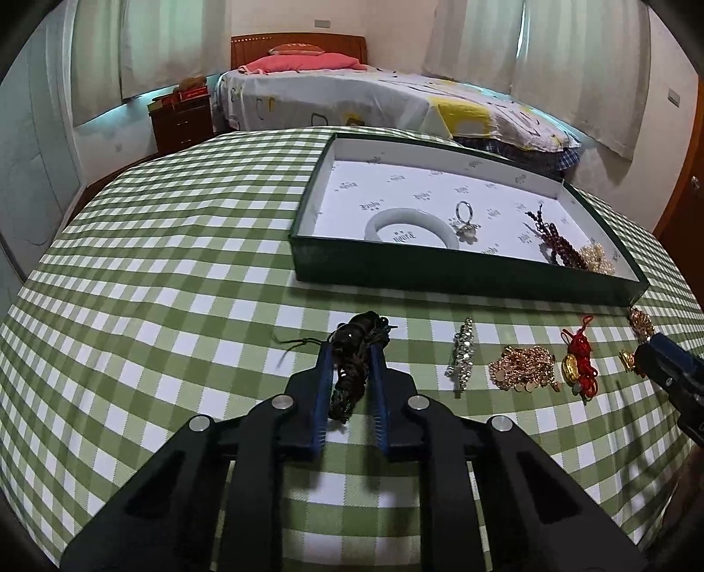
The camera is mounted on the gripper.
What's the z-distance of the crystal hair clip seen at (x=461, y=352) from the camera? 13.5 centimeters
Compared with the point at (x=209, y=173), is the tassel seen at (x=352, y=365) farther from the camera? no
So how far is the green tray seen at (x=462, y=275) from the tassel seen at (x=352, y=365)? 8.6 centimeters
